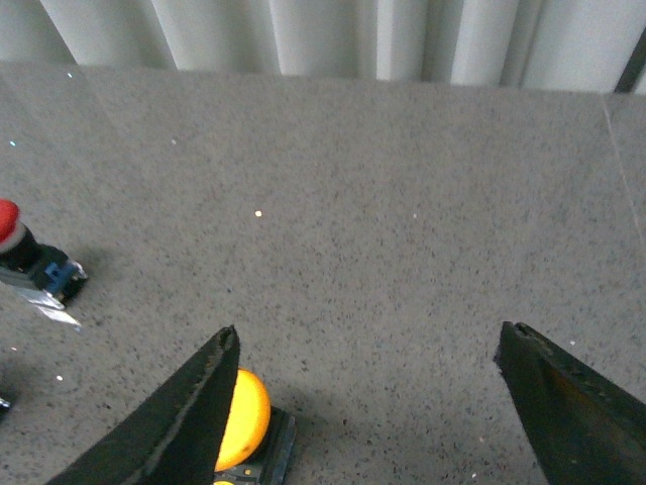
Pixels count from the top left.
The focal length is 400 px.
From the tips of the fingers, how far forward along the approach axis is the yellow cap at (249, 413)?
0.9 inches
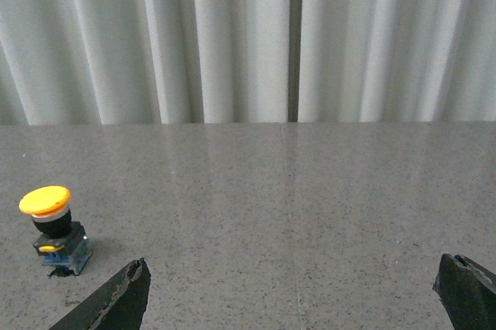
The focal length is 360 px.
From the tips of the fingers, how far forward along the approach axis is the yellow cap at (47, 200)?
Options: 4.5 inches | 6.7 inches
6.7 inches
